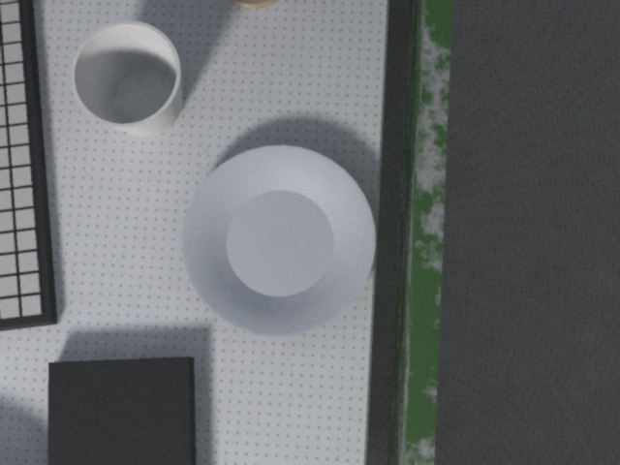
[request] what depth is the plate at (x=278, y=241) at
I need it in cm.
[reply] 90.5 cm
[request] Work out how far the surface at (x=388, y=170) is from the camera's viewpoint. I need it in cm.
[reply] 161.6 cm
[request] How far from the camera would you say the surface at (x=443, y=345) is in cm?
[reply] 156.9 cm
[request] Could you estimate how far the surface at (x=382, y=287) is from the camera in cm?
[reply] 158.8 cm
